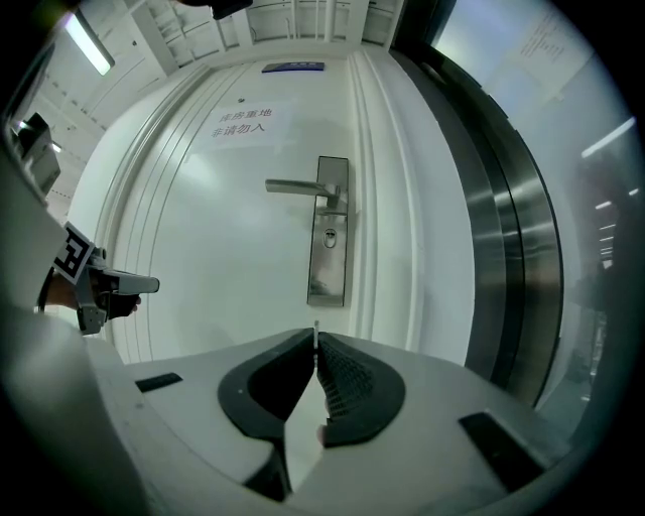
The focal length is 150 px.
Need the closer of the point at 399,270 and the keyhole at 330,237 to the camera. Use a full sentence.
=> Out of the point at 399,270 and the keyhole at 330,237, closest to the camera is the point at 399,270.
Let me know the depth of the white door at 222,263. Use a full sentence.
=> The z-distance from the camera to the white door at 222,263 is 11.5 inches.
Which is farther away in this picture, the lock plate at 330,265 or the lever handle at 297,185? Use a full sentence.
=> Comparing the lever handle at 297,185 and the lock plate at 330,265, the more distant object is the lock plate.
What depth would a depth sensor at the camera report for the point at 197,265? Use a full sentence.
=> In this image, the depth of the point at 197,265 is roughly 11.3 inches.
Check: the point at 344,308 nearer than 21 inches to camera?
=> yes
Camera distance of the point at 397,152? Use a full sentence.
=> The camera is separated from the point at 397,152 by 11.4 inches.
how far between the point at 397,152 and the white door at 222,263
Use a full sentence.
=> The point at 397,152 and the white door at 222,263 are 18.2 inches apart.
